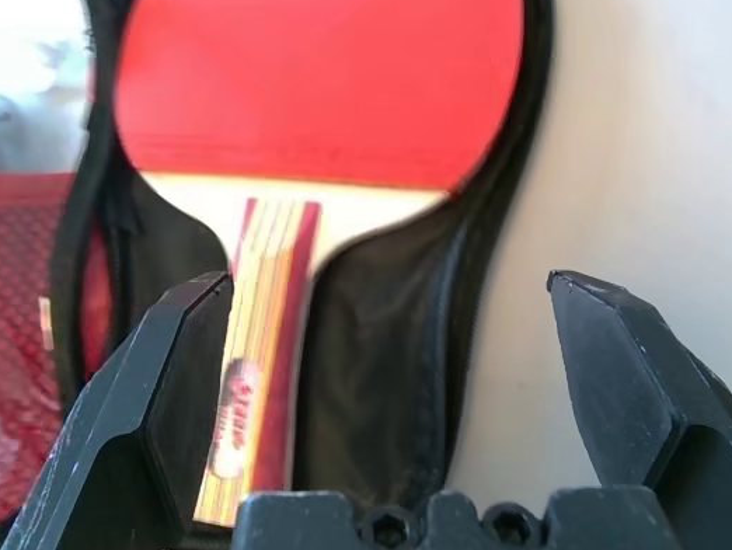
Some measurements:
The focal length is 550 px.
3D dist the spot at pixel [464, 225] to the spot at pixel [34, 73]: 7.8 in
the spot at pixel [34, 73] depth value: 9.1 in
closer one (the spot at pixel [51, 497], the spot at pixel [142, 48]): the spot at pixel [51, 497]
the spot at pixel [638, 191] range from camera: 7.0 in
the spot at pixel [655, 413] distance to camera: 3.3 in
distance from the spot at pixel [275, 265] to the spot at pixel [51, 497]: 4.5 in
